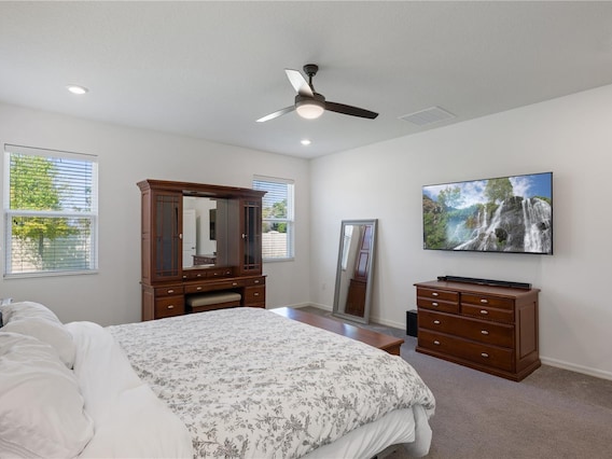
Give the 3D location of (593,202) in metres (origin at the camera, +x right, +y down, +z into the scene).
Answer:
(2.71, -0.26, 3.20)

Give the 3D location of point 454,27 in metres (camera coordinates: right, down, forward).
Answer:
(0.98, -1.33, 2.26)

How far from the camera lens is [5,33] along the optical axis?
240 centimetres

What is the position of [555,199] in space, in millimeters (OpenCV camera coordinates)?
(2521, -299, 3430)

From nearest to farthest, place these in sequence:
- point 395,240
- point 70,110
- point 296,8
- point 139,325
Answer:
point 296,8
point 139,325
point 70,110
point 395,240

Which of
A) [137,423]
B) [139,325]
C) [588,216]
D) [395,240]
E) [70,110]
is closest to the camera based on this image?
[137,423]

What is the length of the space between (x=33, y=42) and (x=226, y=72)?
132 cm

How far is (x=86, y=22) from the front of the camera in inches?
89.1

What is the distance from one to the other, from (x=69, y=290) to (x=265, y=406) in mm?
3605

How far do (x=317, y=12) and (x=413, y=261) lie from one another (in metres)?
3.43

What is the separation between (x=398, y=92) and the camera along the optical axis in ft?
10.8

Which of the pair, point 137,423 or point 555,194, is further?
point 555,194

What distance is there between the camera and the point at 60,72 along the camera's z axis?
297cm

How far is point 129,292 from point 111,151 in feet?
5.76

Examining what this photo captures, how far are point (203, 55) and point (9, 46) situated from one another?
135cm

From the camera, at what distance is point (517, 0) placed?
78.3 inches

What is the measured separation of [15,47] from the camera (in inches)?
102

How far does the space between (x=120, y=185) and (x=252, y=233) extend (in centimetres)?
177

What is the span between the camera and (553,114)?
3432 mm

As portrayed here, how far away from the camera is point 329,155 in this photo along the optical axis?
6017mm

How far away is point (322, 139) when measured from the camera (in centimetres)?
502

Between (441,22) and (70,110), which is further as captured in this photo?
(70,110)

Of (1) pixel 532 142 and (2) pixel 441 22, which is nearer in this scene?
(2) pixel 441 22
